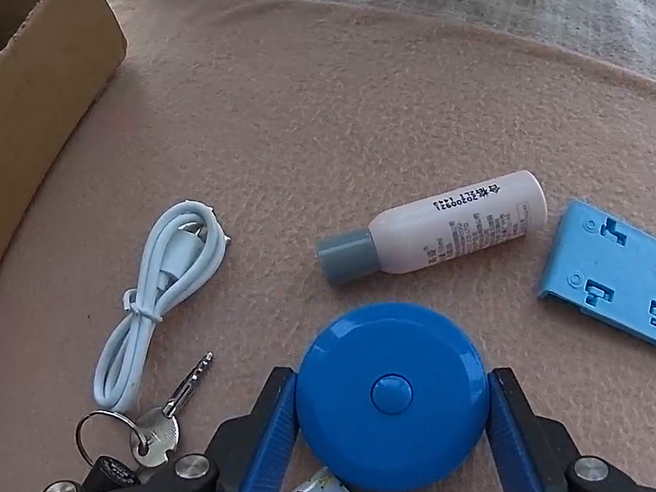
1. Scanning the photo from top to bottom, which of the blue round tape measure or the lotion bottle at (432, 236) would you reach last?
the blue round tape measure
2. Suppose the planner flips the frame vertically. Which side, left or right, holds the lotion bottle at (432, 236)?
right
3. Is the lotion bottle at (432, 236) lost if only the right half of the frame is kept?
no
